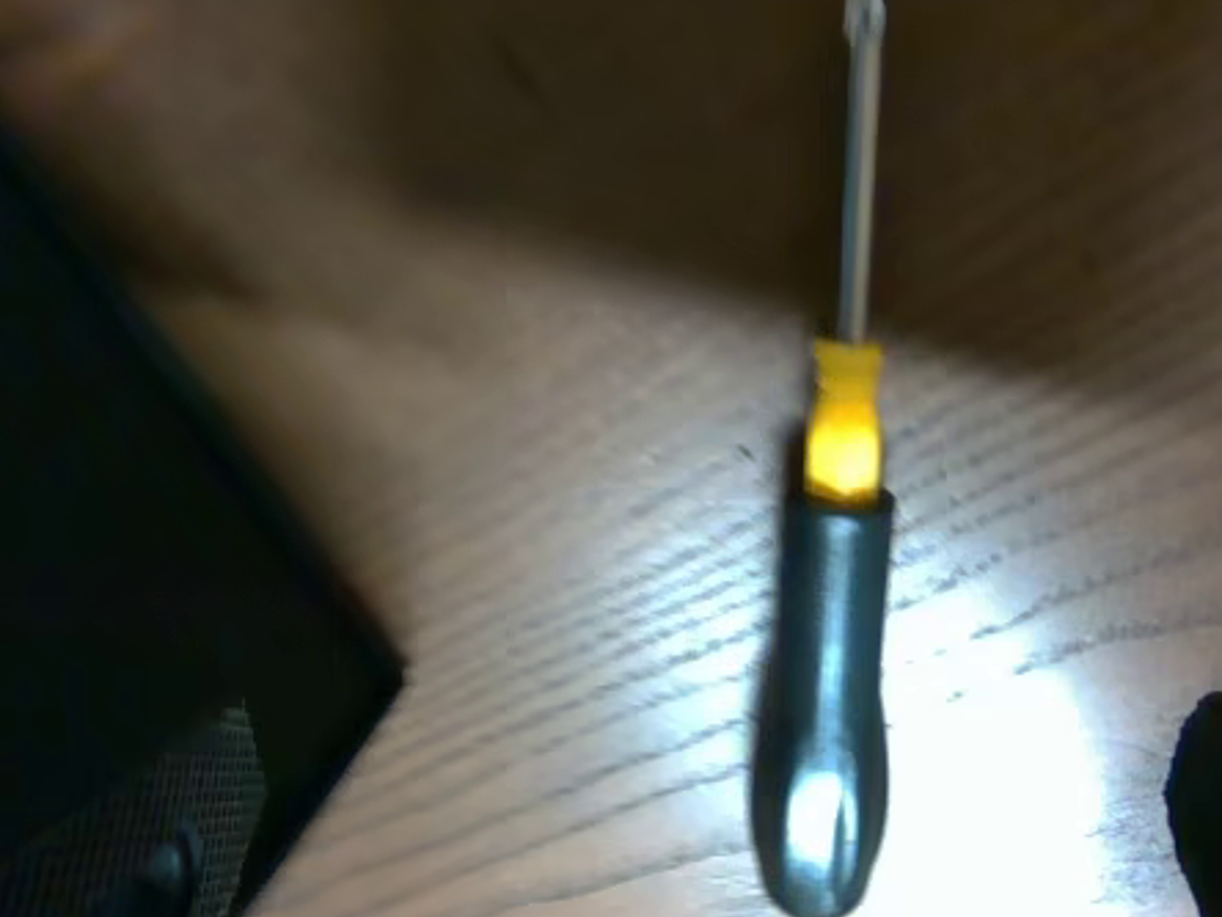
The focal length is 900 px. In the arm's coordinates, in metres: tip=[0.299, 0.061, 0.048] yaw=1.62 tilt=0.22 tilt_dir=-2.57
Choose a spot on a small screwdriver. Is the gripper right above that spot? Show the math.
Small screwdriver: pixel (821, 786)
Going straight down, the gripper lands at: (715, 566)
Gap right in the picture ≈ 0.019 m
Gap up in the picture ≈ -0.030 m
Picture right, in the arm's axes = (cos(yaw), sin(yaw)) = (cos(1.62), sin(1.62)) = (-0.049, 0.999)
Picture up, in the arm's axes = (-sin(yaw), cos(yaw)) = (-0.999, -0.049)
Move = gap right × picture right + gap up × picture up = 0.019 × (-0.049, 0.999) + (-0.030) × (-0.999, -0.049) = (0.029, 0.020) m
Target = tip + move = (0.299, 0.061) + (0.029, 0.020) = (0.328, 0.081) m
Length of the move = √(0.029² + 0.020²) = 0.035 m
Lined up (within 0.02 m)? 0.035 ≥ 0.02, so no
